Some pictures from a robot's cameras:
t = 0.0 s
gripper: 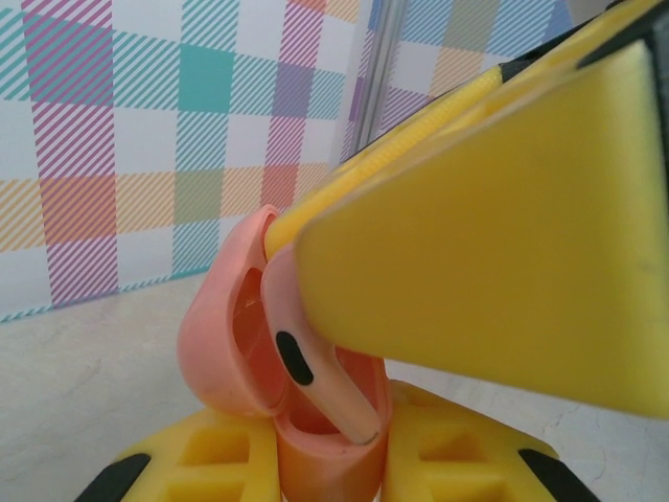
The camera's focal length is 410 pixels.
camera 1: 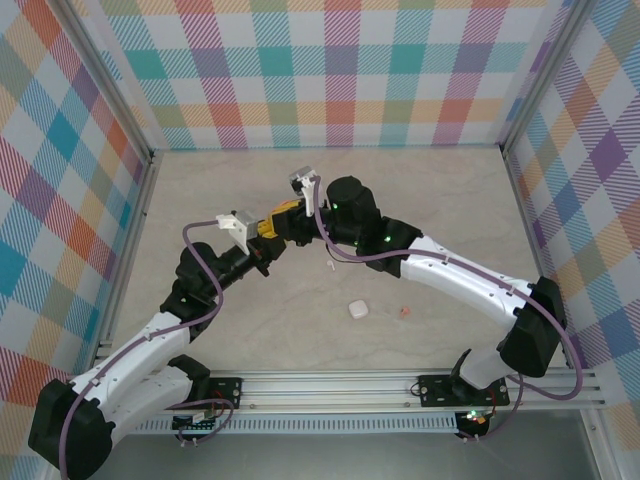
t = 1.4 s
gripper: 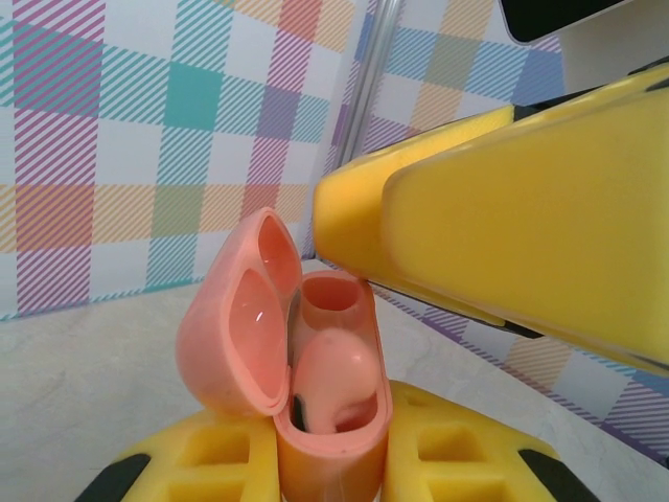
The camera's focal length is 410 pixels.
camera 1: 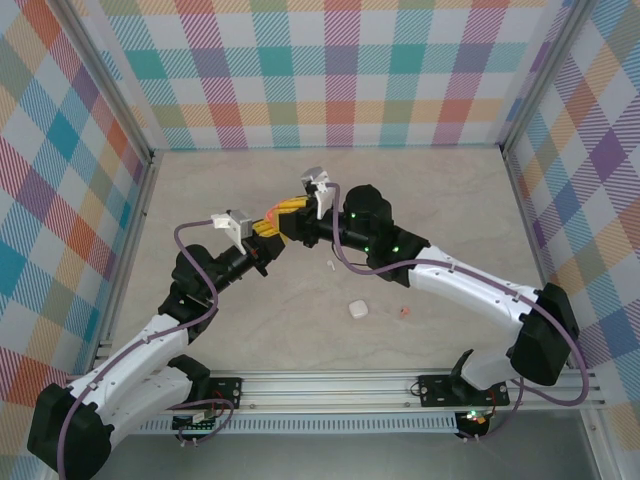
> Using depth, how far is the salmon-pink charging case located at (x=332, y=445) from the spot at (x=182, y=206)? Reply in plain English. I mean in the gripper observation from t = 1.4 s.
Close to 25.7 inches.
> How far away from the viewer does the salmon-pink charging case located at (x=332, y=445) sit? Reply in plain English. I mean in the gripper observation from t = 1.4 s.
2.5 inches or so.
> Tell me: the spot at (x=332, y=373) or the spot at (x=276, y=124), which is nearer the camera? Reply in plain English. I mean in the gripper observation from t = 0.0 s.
Going with the spot at (x=332, y=373).
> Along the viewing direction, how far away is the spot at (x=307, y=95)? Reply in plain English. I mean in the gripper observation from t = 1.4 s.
It's 30.6 inches away.
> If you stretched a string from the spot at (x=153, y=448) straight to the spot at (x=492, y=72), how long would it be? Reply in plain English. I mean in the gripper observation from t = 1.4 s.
Straight line: 32.0 inches.
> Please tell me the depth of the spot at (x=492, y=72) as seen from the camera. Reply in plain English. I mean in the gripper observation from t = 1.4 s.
Maybe 28.5 inches.
